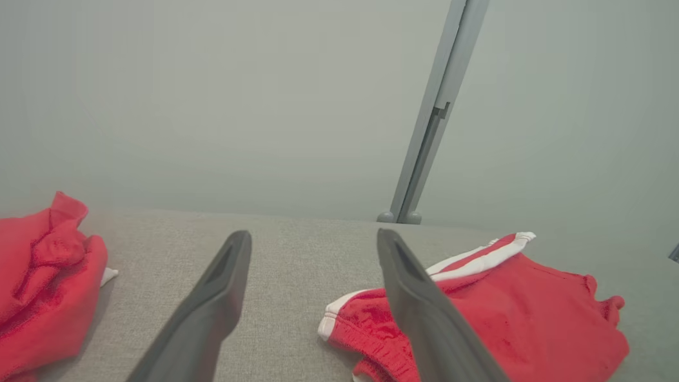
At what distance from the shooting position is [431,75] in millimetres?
639

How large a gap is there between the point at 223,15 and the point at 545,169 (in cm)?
77.5

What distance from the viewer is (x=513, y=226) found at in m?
0.855

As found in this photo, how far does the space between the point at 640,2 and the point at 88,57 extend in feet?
3.397

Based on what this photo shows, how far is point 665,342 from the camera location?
1.019 ft

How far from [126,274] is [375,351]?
0.219m

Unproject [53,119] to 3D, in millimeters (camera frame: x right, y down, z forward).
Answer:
(-497, -125, 511)

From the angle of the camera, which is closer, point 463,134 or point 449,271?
point 449,271

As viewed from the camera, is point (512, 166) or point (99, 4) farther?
point (512, 166)

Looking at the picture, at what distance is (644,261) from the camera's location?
1.624 feet

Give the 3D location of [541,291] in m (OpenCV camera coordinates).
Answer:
(0.199, 0.100, 0.322)

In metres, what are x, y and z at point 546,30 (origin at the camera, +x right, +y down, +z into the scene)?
(0.405, -0.315, 0.641)

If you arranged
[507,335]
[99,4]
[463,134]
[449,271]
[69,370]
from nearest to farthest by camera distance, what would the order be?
[69,370]
[507,335]
[449,271]
[99,4]
[463,134]

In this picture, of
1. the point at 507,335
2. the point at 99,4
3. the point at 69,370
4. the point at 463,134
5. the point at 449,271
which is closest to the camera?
the point at 69,370

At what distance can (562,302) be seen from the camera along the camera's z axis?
0.312 metres

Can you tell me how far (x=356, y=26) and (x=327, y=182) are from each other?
1.000ft

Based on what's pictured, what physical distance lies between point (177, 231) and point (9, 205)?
50.6cm

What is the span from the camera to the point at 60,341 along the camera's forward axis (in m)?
0.174

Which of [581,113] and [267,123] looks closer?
[267,123]

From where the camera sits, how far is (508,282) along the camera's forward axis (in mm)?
319

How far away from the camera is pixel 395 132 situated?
67.5cm

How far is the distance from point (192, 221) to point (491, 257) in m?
0.335

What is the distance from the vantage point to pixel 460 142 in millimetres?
725
